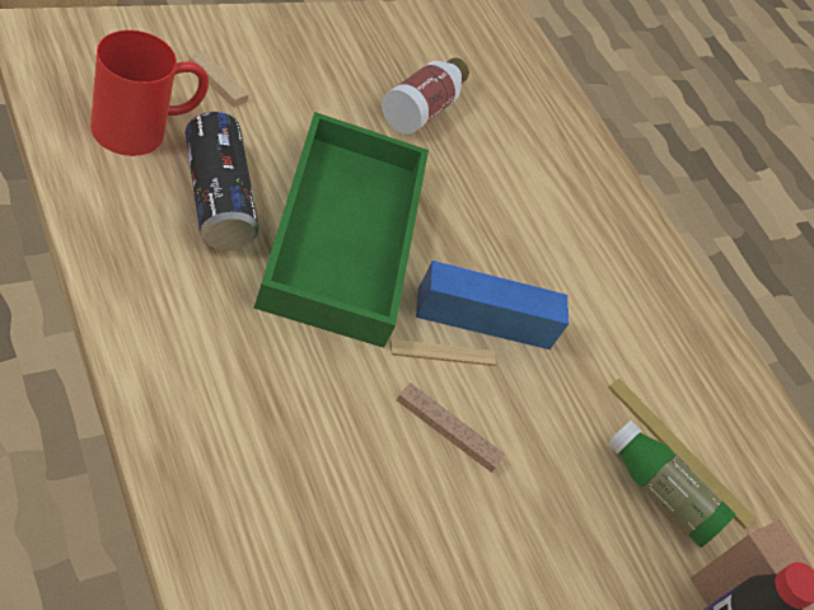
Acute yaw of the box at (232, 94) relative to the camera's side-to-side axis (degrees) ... 44
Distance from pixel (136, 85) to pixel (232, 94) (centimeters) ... 15.7
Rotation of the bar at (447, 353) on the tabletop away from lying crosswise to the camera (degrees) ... 5
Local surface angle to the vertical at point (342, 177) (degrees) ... 90
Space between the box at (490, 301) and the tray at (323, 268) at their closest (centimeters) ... 2.1
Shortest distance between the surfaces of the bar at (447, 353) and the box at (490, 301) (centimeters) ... 1.9
